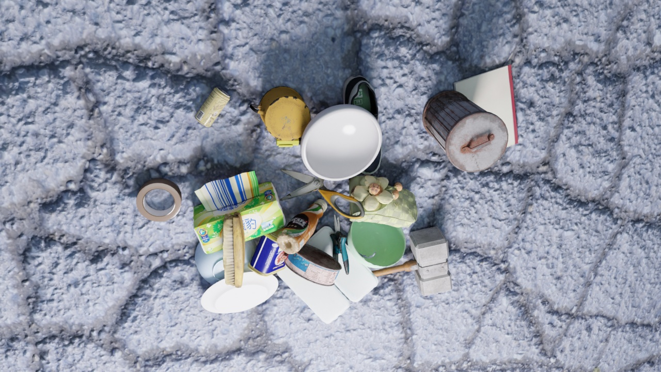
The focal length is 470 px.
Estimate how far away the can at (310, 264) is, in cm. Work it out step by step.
Edges: (288, 255), (335, 279)
Physical size ≈ 12.5 cm
Size in pixels = √((335 - 288)² + (279 - 255)²) = 53 px
Depth = focal length × physical size / size in pixels = 470 × 12.5 / 53 = 110.8 cm
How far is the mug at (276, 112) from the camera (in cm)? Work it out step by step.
Edges: (263, 95), (298, 142)
Physical size ≈ 12.5 cm
Size in pixels = √((298 - 263)² + (142 - 95)²) = 59 px
Depth = focal length × physical size / size in pixels = 470 × 12.5 / 59 = 99.6 cm
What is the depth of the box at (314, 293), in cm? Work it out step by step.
Edges: (309, 239), (363, 297)
Physical size ≈ 20.1 cm
Size in pixels = √((363 - 309)² + (297 - 239)²) = 79 px
Depth = focal length × physical size / size in pixels = 470 × 20.1 / 79 = 119.6 cm
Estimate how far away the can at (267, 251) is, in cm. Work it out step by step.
Edges: (282, 228), (263, 275)
Physical size ≈ 12.2 cm
Size in pixels = √((282 - 263)² + (275 - 228)²) = 51 px
Depth = focal length × physical size / size in pixels = 470 × 12.2 / 51 = 112.4 cm
